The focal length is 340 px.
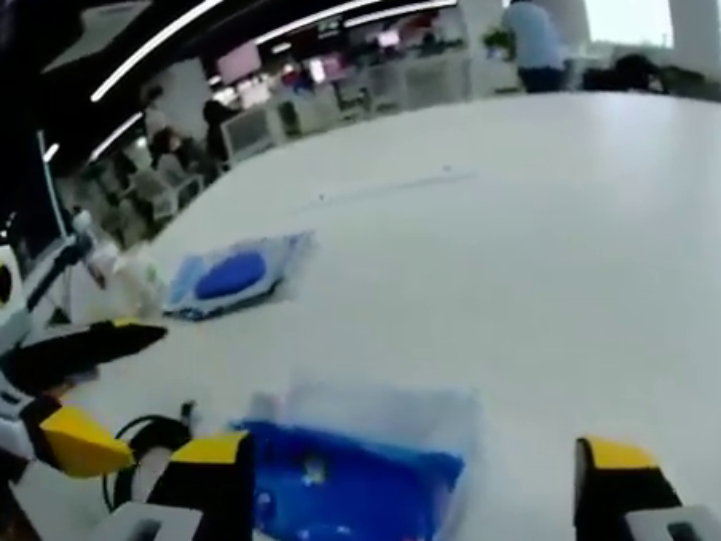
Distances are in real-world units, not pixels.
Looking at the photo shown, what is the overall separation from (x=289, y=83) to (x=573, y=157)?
3.951 m

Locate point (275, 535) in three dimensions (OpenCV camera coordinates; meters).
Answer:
(-0.054, 0.144, 0.141)

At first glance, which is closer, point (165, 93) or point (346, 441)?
point (346, 441)

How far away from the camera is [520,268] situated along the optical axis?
255 millimetres

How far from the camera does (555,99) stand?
2.360 ft

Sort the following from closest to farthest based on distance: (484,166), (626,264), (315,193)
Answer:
(626,264) → (484,166) → (315,193)

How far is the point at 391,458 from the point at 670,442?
0.508 ft

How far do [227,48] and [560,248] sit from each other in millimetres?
5677

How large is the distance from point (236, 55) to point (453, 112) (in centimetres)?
306.4

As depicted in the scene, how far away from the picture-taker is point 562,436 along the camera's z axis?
141 mm

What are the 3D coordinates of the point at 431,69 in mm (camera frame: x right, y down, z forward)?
(329, -1054, 1507)

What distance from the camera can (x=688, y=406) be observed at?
4.42 inches

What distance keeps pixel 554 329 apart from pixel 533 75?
287.5 cm

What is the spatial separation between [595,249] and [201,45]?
579.2cm

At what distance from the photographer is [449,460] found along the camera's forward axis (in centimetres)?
12.1

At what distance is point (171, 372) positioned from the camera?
0.297 metres

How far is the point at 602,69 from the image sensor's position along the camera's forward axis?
1650 mm

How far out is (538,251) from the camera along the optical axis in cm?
26.6

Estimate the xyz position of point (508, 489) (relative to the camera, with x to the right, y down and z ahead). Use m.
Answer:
(0.071, 0.110, 0.131)

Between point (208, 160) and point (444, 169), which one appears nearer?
point (444, 169)

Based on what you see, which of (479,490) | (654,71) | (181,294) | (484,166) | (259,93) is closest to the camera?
(479,490)

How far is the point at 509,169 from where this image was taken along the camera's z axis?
0.415m
